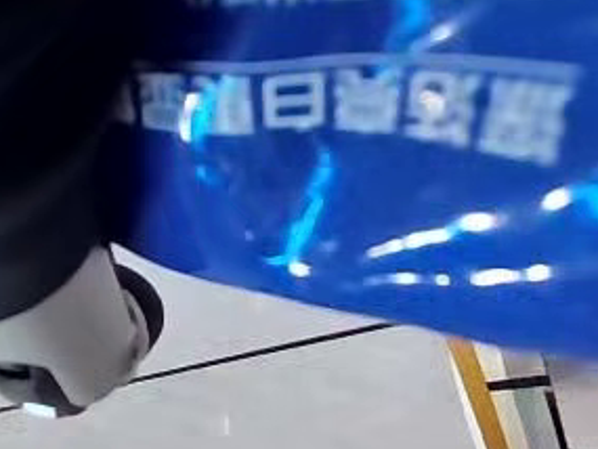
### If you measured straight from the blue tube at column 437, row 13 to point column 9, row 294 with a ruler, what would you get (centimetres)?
7

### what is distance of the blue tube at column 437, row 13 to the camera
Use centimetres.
7

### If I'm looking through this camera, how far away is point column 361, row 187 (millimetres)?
78

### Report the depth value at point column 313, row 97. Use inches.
3

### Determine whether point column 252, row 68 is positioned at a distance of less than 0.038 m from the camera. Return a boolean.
false

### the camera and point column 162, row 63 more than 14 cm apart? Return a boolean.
false

